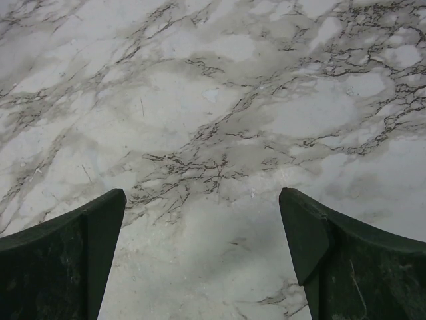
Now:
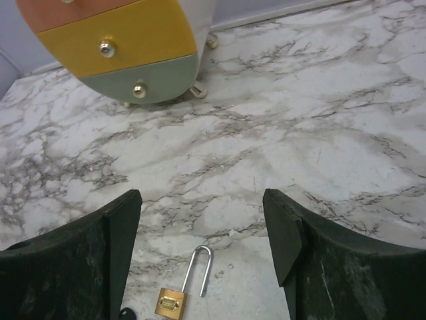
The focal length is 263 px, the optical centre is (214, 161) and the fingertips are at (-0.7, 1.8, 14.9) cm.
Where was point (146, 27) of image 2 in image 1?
out of view
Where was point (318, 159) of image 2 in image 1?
[142, 110]
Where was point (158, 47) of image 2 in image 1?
out of view
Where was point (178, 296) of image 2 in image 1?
out of view
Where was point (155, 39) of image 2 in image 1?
out of view
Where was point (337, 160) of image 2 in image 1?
[162, 103]
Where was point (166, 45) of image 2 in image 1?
out of view
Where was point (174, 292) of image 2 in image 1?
out of view
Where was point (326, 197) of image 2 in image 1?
[167, 149]
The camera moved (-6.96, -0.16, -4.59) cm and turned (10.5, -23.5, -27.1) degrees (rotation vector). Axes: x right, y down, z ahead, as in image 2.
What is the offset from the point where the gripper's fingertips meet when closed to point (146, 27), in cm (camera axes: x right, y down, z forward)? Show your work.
Same point in image 1: out of view, so can't triangulate
Depth ≈ 31.7 cm
Right of the camera = (x − centre x) × depth / focal length = (146 − 214) × 31.7 / 263 = -8.2 cm
Down from the camera = (y − centre y) × depth / focal length = (27 − 161) × 31.7 / 263 = -16.2 cm
Offset = (right, down, depth) − fingertips = (-8.2, -16.2, 31.7) − (-0.7, 1.8, 14.9) = (-7.5, -18.0, 16.8) cm
Is that point where the fingertips would close? no
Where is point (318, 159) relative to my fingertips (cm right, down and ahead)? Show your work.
Same point in image 1: (142, 110)
Lens distortion: small
With the camera's turn undone = (142, 110) rotated by (-10.5, 23.5, 27.1) degrees = (268, 157)
Parallax in x = 268 − 318 = -50 px
Pixels from centre = 268 − 214 = 54 px
Depth = (focal length × move right − pixels from centre × move ahead) / parallax = (263 × (-6.96) − 54 × (-4.59)) / (-50) = (-1830.48 − (-247.86)) / (-50) = -1582.62 / (-50) = 31.7 cm
Right of the camera = (x − centre x) × depth / focal length = (318 − 214) × 31.7 / 263 = 12.5 cm
Down from the camera = (y − centre y) × depth / focal length = (159 − 161) × 31.7 / 263 = -0.2 cm
Offset = (right, down, depth) − fingertips = (12.5, -0.2, 31.7) − (-0.7, 1.8, 14.9) = (13.2, -2.0, 16.8) cm
Is that point where the fingertips would close? no
